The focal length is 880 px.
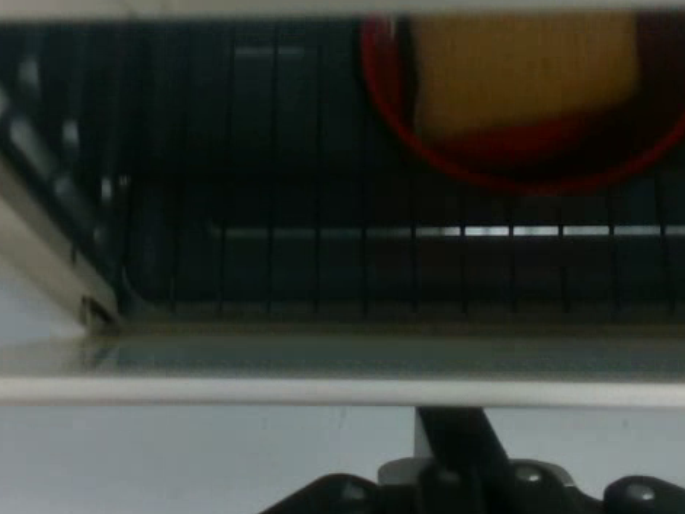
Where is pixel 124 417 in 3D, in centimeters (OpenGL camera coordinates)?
(-11.2, -8.2, -44.4)

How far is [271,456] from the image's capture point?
1.431 feet

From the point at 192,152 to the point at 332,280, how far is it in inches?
4.11

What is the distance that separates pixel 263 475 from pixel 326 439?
0.118 feet

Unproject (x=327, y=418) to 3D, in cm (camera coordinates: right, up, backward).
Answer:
(-0.7, -8.2, -44.2)

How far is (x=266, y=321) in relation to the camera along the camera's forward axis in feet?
1.460

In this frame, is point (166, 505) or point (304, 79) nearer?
point (166, 505)

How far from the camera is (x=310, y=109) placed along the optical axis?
481 mm

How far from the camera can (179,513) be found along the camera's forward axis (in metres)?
0.427

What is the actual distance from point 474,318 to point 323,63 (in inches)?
6.45

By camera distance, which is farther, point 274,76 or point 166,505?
point 274,76

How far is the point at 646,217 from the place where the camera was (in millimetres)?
458

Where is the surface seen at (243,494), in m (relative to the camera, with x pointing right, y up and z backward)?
(-0.049, -0.118, -0.430)

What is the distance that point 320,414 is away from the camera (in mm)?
443

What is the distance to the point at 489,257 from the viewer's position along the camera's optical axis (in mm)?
453

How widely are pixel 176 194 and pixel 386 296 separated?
12.4 cm

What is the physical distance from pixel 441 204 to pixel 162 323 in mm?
156

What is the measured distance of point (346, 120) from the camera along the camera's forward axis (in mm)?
478

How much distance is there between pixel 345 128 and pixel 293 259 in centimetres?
7.8

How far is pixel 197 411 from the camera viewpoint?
1.456 ft
